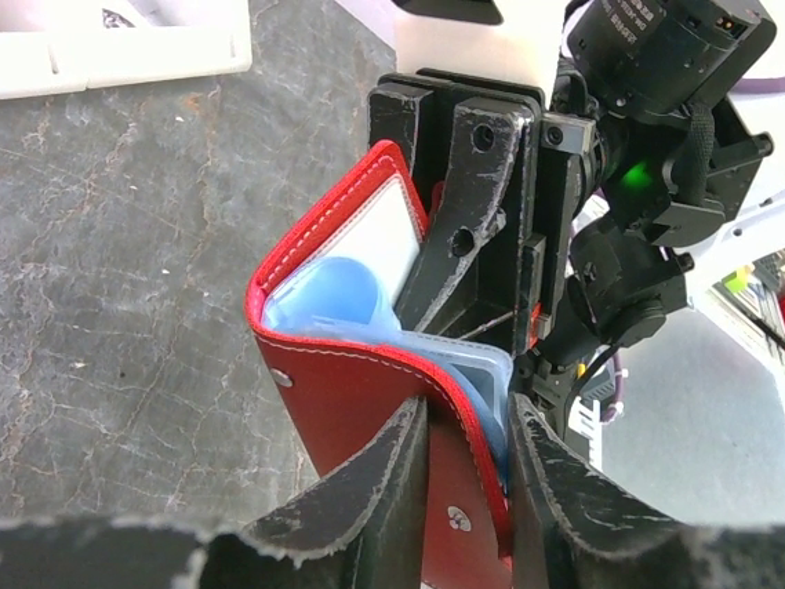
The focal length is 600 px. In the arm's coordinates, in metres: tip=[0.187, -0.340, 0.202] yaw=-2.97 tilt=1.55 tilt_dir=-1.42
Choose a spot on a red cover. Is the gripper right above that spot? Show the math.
Red cover: pixel (352, 380)
Where the gripper would land: (465, 407)
Gap right in the image ≈ -0.027 m
Gap up in the image ≈ 0.005 m
Image right, in the arm's axes = (cos(yaw), sin(yaw)) = (cos(-2.97), sin(-2.97)) = (-0.985, -0.171)
Image up, in the arm's axes = (-sin(yaw), cos(yaw)) = (0.171, -0.985)
Move = gap right × image right + gap up × image up = -0.027 × (-0.985, -0.171) + 0.005 × (0.171, -0.985) = (0.027, 0.000) m
Goal = tip + move = (0.187, -0.340) + (0.027, 0.000) = (0.214, -0.340) m
Distance to move = √(0.027² + 0.000²) = 0.027 m
Lined up (within 0.02 m)? 0.027 ≥ 0.02, so no
